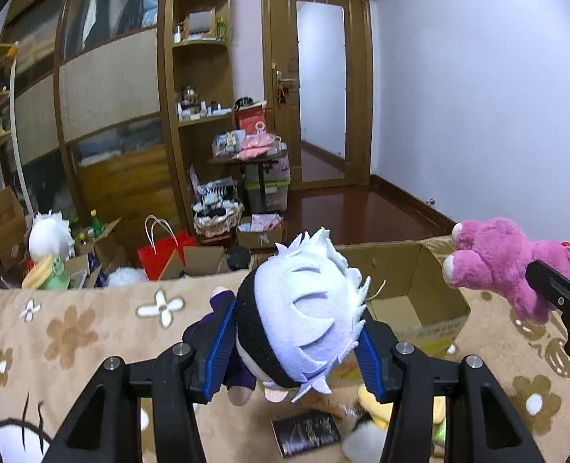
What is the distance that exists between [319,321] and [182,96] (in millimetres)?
1476

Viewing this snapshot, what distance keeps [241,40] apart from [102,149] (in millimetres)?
1202

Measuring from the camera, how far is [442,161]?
131.9 cm

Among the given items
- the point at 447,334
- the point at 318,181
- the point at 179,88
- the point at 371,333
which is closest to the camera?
the point at 371,333

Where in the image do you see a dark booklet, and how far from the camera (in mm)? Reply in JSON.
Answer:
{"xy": [308, 436], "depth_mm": 186}

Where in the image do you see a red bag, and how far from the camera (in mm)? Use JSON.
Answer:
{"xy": [164, 249], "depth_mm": 848}

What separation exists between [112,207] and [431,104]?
211.5cm

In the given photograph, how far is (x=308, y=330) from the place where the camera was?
90 mm

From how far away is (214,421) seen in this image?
216 mm

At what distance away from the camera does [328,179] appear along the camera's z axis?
7.002ft

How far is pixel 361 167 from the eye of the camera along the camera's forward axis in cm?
211.3

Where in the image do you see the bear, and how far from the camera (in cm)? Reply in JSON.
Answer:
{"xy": [500, 261], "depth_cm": 11.5}

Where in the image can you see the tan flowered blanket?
(68, 336)

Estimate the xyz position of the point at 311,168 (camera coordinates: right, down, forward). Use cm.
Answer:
(22.9, -54.6, 209.4)

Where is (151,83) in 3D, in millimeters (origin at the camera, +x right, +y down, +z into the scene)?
(-667, -738, 934)

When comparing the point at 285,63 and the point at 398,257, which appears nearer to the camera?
the point at 398,257

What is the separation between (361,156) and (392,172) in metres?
0.321

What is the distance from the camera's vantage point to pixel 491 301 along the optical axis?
310 millimetres

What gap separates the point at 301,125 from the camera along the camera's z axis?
1893 millimetres

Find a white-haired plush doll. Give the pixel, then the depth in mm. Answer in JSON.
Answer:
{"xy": [300, 316], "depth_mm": 93}

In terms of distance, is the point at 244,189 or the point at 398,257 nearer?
the point at 398,257

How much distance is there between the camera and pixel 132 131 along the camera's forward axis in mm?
1109
